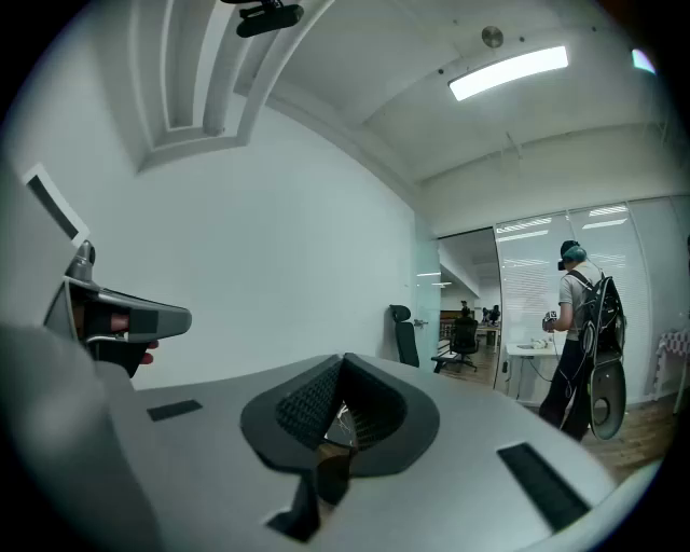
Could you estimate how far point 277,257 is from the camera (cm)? It's about 89.4 cm away.
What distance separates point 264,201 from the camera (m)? About 0.859 m.
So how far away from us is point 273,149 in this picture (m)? Maybe 0.896 m.
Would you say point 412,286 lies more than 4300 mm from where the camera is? no
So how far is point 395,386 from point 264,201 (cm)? Close to 105.6 cm.
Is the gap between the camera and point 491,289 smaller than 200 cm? no
